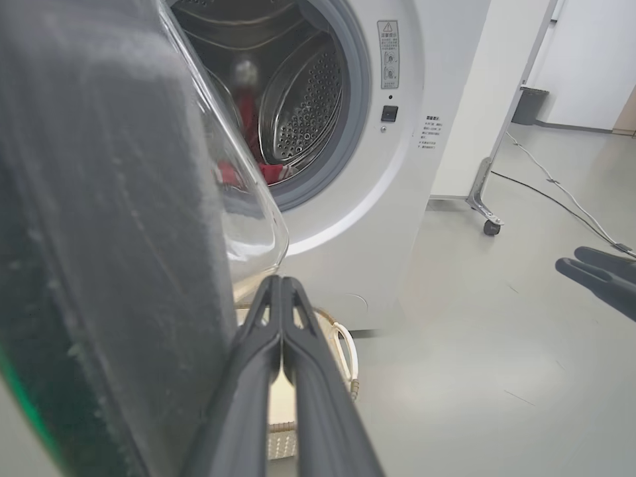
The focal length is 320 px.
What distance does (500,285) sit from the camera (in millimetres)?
928

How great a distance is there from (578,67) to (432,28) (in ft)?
10.171

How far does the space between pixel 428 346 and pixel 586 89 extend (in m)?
3.124

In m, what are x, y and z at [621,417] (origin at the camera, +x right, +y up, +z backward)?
(0.567, -0.335, -0.609)

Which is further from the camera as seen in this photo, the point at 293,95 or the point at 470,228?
the point at 470,228

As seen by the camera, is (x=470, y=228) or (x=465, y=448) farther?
(x=470, y=228)

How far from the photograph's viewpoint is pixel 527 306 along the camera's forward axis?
86.2cm

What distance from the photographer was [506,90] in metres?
1.046

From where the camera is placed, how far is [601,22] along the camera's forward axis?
8.068 ft

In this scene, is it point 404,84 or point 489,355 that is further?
point 489,355

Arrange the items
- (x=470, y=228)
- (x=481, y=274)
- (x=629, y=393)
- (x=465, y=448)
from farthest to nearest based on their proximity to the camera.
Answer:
1. (x=470, y=228)
2. (x=481, y=274)
3. (x=629, y=393)
4. (x=465, y=448)

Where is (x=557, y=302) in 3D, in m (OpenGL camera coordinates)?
(0.634, -0.171, -0.895)

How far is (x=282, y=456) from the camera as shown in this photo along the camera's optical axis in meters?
0.416

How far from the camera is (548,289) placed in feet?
3.096

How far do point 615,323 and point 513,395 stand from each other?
1.485 feet

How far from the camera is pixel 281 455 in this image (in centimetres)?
41.6

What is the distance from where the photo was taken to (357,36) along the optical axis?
0.389 meters

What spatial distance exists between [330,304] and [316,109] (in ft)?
1.403

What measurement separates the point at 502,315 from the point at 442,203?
0.638 m

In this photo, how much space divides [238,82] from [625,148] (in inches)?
131.56

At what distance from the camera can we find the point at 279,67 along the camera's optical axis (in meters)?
0.674

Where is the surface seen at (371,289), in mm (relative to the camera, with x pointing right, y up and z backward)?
(99, -97, -605)

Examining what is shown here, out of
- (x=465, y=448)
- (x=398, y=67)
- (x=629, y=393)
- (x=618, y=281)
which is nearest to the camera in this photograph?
(x=618, y=281)
